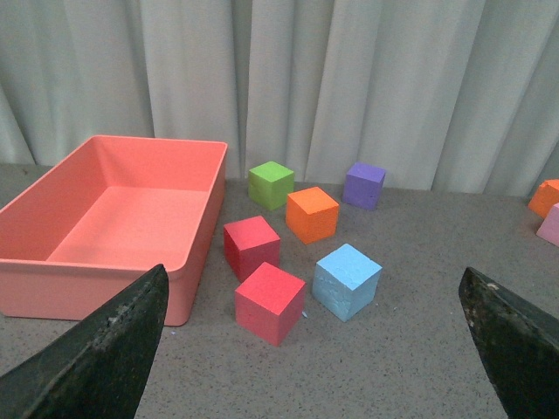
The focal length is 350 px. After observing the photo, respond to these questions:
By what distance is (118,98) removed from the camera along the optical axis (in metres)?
0.642

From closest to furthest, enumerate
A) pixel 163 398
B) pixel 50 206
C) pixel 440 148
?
pixel 163 398
pixel 50 206
pixel 440 148

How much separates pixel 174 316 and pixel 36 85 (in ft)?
1.831

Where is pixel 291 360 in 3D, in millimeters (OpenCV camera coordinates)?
(13, 161, 385)

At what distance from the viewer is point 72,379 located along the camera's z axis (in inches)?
2.40

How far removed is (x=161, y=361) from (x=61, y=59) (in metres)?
0.575

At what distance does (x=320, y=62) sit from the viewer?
610mm

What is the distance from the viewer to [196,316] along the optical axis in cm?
42.7

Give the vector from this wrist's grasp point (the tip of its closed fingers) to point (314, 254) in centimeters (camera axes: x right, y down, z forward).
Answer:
(4.3, 4.3, 43.7)

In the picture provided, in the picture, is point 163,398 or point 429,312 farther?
point 429,312

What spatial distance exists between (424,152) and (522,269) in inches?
10.69

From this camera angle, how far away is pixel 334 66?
58.3cm

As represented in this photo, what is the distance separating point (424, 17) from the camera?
553 millimetres

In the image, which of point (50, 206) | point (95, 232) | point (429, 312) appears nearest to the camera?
point (429, 312)

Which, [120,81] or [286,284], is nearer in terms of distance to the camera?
[286,284]

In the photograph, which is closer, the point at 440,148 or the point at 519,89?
the point at 519,89

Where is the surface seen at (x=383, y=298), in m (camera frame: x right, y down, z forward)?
(0.141, 0.113, 0.470)

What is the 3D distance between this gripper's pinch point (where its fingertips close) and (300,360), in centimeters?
31.9

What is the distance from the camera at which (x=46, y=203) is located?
1.609 feet

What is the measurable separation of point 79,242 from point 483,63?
731mm

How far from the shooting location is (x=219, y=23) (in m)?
0.567

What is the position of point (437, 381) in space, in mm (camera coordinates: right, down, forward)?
(171, 180, 374)

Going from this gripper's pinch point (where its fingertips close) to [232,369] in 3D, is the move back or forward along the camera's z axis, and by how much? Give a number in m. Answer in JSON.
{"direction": "forward", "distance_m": 0.270}

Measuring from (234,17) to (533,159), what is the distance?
2.069 ft

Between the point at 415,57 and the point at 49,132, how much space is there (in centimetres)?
71.7

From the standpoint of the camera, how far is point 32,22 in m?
0.595

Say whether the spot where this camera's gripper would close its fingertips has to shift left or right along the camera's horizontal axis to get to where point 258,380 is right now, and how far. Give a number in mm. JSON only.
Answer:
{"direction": "left", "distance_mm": 32}
